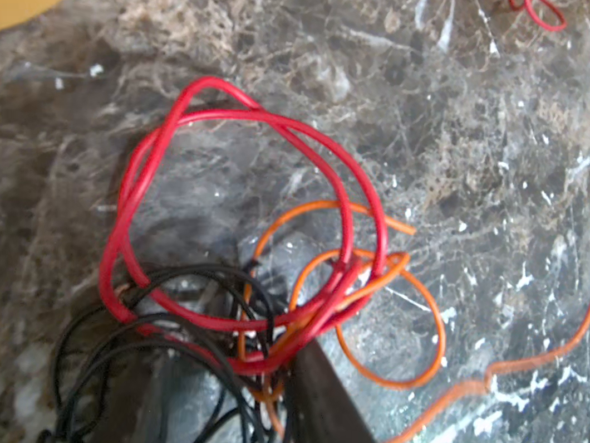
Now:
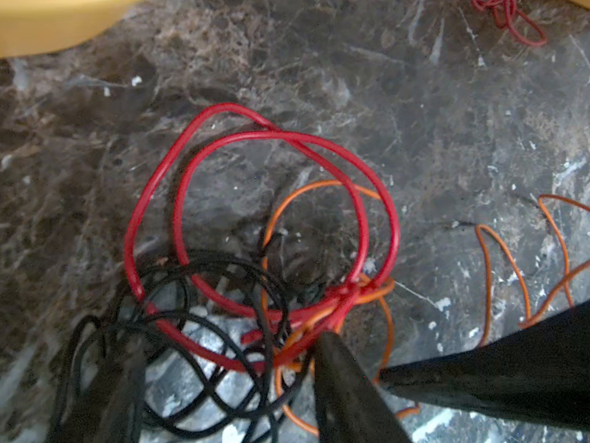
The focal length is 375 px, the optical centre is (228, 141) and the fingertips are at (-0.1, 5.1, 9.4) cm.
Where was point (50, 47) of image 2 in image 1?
out of view
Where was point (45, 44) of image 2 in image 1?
out of view
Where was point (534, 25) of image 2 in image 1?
[551, 7]
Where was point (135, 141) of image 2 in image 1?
[95, 142]
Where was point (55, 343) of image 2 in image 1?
out of view
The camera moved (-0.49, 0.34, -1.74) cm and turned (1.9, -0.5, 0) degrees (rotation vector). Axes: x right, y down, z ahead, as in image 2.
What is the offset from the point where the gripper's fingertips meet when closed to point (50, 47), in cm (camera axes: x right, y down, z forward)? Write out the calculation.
In image 1: out of view, so can't triangulate
Depth ≈ 8.8 cm
Right of the camera = (x − centre x) × depth / focal length = (50 − 228) × 8.8 / 375 = -4.2 cm
Down from the camera = (y − centre y) × depth / focal length = (47 − 141) × 8.8 / 375 = -2.2 cm
Offset = (right, down, depth) − fingertips = (-4.2, -2.2, 8.8) − (-0.1, 5.1, 9.4) = (-4.1, -7.3, -0.6) cm
Between the fingers? no
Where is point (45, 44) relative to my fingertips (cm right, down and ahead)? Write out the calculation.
In image 1: out of view, so can't triangulate
Depth ≈ 8.3 cm
Right of the camera ≈ -4.0 cm
Down from the camera ≈ -2.0 cm
Offset = (right, down, depth) − fingertips = (-4.0, -2.0, 8.3) − (-0.1, 5.1, 9.4) = (-3.9, -7.1, -1.1) cm
Between the fingers? no
